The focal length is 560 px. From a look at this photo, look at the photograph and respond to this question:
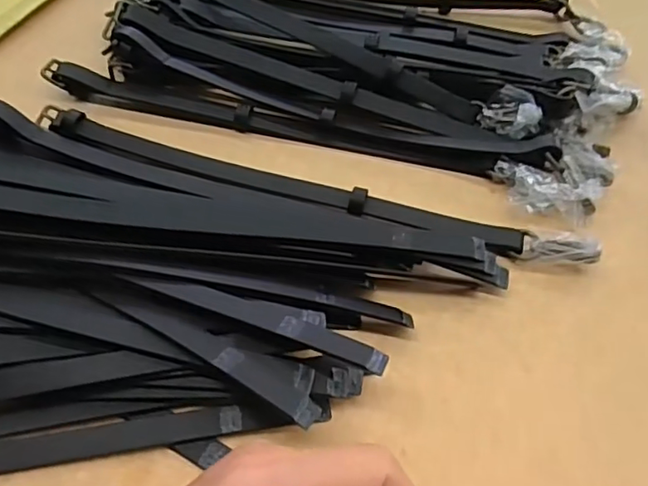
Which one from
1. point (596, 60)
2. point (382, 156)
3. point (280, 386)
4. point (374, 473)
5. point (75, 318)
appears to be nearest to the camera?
point (374, 473)

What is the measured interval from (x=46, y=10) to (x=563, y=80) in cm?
44.1

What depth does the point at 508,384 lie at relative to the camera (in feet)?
1.054

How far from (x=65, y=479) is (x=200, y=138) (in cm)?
24.3

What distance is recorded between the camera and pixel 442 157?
42.2 centimetres

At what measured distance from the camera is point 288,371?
29.2 centimetres

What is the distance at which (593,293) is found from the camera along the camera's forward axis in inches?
14.20

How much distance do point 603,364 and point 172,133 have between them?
0.331 m

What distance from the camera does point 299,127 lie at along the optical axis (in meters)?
0.426

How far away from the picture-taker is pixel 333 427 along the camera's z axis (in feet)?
0.999

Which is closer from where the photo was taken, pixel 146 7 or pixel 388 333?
pixel 388 333

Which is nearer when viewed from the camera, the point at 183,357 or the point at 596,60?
the point at 183,357

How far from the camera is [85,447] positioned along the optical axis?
291 mm

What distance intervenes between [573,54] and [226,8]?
298mm

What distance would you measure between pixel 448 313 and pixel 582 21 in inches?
12.59

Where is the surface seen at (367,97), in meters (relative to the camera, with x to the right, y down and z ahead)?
(0.034, -0.111, 0.431)

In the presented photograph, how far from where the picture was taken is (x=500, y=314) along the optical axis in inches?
13.60

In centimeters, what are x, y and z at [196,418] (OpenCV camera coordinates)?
(-6.7, 9.3, 29.8)

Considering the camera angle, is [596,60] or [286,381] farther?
[596,60]

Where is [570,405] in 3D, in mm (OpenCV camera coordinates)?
(139, 91, 318)

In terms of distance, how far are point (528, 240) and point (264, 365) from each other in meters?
0.193

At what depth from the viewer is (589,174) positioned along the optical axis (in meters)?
0.390

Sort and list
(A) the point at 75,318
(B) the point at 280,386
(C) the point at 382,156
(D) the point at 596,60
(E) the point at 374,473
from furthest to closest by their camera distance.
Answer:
1. (D) the point at 596,60
2. (C) the point at 382,156
3. (A) the point at 75,318
4. (B) the point at 280,386
5. (E) the point at 374,473
